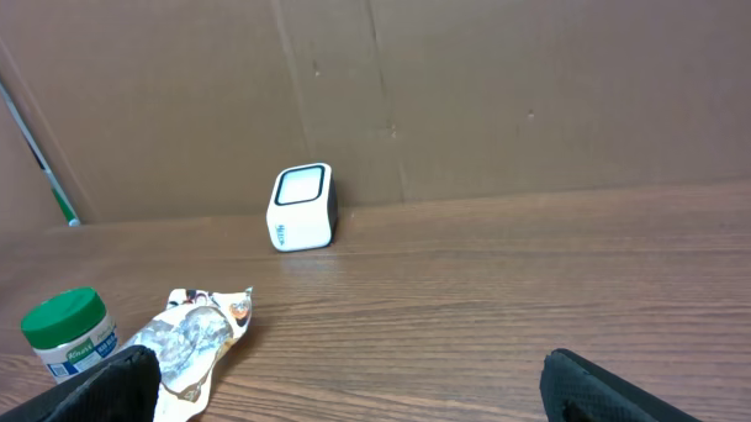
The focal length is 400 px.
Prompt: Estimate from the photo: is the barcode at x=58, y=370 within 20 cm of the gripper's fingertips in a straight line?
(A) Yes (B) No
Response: (B) No

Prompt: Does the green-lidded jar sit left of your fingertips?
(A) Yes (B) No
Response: (A) Yes

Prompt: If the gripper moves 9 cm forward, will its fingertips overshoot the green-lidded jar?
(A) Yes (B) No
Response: (B) No

